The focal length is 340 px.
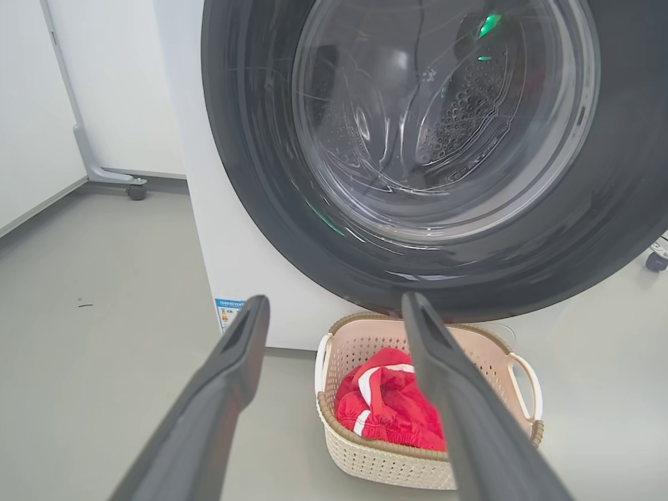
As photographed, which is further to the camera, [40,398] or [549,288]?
[40,398]

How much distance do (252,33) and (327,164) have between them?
16.7 cm

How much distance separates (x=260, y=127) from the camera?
15.21 inches

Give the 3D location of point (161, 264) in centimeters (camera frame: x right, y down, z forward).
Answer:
(-41.8, 3.7, 82.2)

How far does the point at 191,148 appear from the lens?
0.411 metres

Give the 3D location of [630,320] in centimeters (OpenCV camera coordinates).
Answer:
(68.5, 16.2, 78.0)

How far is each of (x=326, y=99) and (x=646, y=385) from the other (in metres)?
0.772

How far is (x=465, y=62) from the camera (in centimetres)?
37.6

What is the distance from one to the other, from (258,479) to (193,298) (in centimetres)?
39.9

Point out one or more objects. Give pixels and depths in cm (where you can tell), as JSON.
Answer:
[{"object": "glossy black-rimmed door", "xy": [650, 175]}, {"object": "white washing machine", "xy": [232, 237], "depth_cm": 48.3}]

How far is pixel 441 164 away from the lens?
0.445 metres

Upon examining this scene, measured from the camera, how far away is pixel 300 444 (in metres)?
0.500

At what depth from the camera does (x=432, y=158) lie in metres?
0.442

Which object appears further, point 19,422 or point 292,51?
point 19,422

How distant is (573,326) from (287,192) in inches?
27.97

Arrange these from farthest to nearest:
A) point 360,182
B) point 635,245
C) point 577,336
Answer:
point 577,336
point 360,182
point 635,245

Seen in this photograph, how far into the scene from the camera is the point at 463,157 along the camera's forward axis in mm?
439

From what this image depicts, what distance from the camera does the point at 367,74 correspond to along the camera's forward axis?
1.279ft
